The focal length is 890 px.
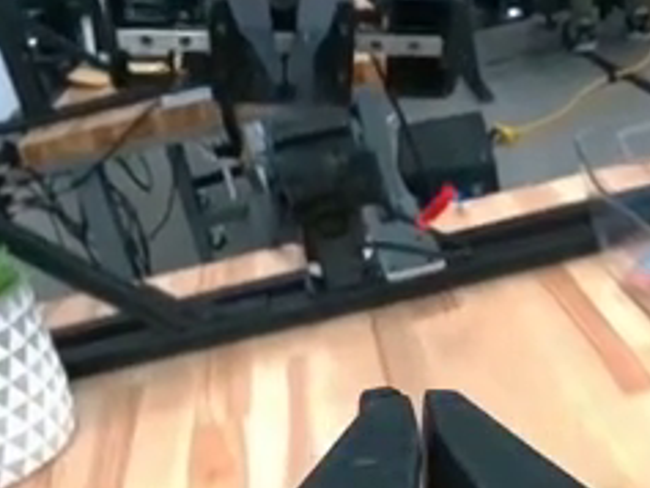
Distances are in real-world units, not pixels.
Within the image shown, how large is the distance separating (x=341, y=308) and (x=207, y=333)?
0.369 feet

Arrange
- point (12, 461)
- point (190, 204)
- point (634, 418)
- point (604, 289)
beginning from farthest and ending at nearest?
1. point (190, 204)
2. point (604, 289)
3. point (12, 461)
4. point (634, 418)

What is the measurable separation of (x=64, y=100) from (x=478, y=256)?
1.498 meters

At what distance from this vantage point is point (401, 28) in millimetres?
482

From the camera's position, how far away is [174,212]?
2.673 meters

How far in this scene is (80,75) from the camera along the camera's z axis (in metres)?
2.179

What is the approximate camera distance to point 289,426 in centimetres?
60.7

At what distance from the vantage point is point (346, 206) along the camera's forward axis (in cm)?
72.6

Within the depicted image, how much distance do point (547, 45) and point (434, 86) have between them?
16.056 feet

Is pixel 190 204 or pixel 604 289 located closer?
pixel 604 289

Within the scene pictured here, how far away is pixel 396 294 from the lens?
0.735 meters

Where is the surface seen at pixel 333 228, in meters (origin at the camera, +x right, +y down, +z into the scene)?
(0.007, -0.012, 0.730)

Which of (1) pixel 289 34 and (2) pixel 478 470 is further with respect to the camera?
(1) pixel 289 34

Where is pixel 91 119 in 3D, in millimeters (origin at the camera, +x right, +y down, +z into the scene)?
(-452, -241, 1764)

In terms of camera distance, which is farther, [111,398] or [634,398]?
[111,398]

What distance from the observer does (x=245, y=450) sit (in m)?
0.591

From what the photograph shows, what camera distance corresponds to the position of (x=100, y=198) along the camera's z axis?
1808mm

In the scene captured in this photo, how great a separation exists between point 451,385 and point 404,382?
0.114ft

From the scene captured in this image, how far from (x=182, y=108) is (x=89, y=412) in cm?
107.0

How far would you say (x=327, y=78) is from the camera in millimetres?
459

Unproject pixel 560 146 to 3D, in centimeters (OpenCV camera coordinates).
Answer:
(93.5, -38.3, 352.9)

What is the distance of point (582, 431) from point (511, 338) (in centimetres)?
12.7

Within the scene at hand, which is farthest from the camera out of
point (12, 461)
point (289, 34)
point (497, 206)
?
point (497, 206)
